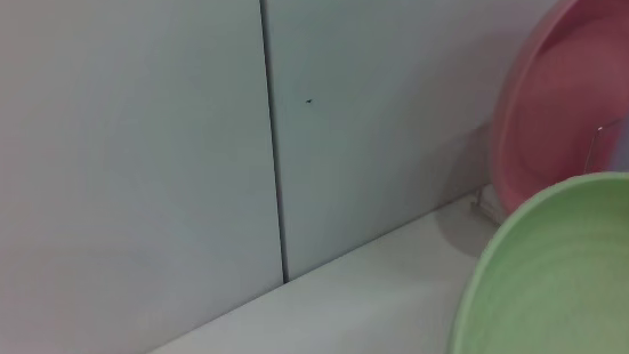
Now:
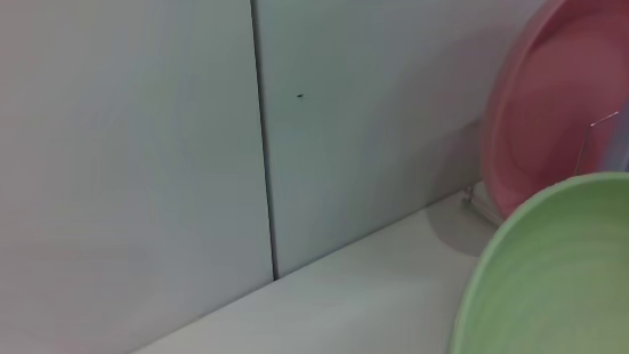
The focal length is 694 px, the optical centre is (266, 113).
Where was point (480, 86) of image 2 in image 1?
[487, 89]
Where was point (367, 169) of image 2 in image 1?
[375, 173]
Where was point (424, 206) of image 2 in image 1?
[432, 209]
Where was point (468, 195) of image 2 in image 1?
[477, 199]
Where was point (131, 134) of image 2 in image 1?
[143, 138]
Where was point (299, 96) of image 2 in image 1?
[308, 101]
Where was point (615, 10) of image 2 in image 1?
[623, 14]
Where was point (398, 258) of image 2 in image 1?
[407, 261]
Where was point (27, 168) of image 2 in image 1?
[41, 172]
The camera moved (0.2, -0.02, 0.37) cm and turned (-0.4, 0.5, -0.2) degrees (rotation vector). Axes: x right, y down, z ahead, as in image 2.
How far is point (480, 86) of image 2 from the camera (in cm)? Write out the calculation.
Same point in image 1: (487, 89)
Lens distortion: small
Without the rotation = (487, 89) rotated by (0.4, -0.5, 0.2) degrees = (480, 85)
Shift in y = 85 - 86 = -1 px, too small to triangulate
Depth ≈ 51.6 cm
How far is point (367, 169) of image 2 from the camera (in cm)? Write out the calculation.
Same point in image 1: (375, 173)
Lens distortion: small
Without the rotation = (375, 173) rotated by (0.4, -0.5, 0.2) degrees = (369, 168)
Shift in x = 369 - 367 = 2 px, too small to triangulate
Depth ≈ 48.8 cm
